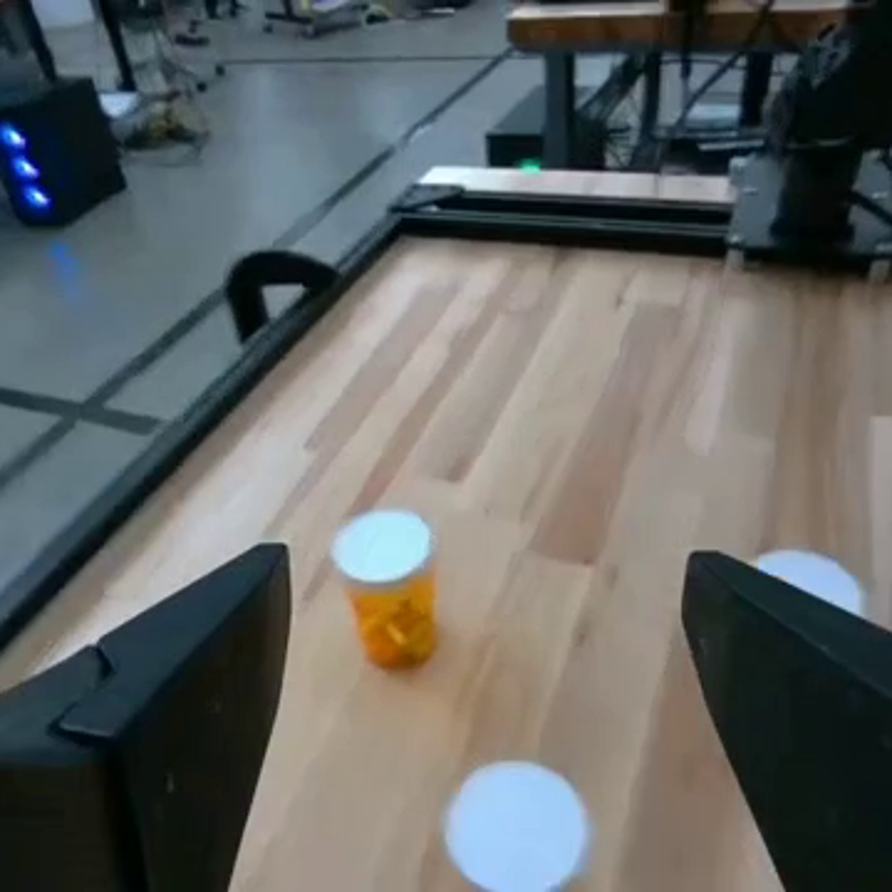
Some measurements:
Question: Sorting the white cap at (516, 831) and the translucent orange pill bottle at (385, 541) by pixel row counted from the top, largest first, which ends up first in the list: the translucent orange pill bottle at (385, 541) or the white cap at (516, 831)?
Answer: The white cap.

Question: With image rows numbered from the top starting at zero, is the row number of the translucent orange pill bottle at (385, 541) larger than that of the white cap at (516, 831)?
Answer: No.

